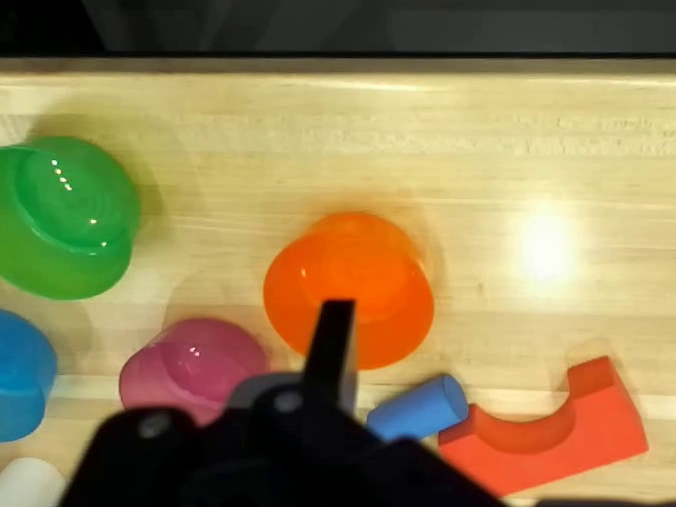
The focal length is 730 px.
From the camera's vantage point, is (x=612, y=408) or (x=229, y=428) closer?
(x=229, y=428)

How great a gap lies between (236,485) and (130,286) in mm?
494

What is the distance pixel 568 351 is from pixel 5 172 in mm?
426

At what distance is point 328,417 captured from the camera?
111mm

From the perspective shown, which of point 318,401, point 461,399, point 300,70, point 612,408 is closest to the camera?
point 318,401

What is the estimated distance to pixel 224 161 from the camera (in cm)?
51.6

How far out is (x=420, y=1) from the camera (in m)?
1.37

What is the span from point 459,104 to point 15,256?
0.33 metres

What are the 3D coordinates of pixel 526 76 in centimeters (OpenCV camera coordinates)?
(11.8, -11.1, 44.9)

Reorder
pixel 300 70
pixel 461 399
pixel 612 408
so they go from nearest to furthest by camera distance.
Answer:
pixel 300 70, pixel 612 408, pixel 461 399

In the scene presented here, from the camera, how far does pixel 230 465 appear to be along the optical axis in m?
0.11

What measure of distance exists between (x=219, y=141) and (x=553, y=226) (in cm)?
23.7

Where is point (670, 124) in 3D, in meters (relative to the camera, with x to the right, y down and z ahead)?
(0.213, -0.083, 0.448)

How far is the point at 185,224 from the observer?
0.55 meters

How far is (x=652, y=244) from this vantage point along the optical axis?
1.621 ft

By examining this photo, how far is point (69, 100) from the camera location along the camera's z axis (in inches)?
20.12

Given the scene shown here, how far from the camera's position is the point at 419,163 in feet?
1.62

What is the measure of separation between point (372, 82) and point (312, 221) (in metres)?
0.11

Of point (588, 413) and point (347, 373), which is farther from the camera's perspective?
point (588, 413)

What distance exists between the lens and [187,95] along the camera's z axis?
495mm

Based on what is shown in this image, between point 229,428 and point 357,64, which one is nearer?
point 229,428

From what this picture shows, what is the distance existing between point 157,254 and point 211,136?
11.0cm

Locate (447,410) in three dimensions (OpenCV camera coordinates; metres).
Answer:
(0.084, 0.121, 0.557)
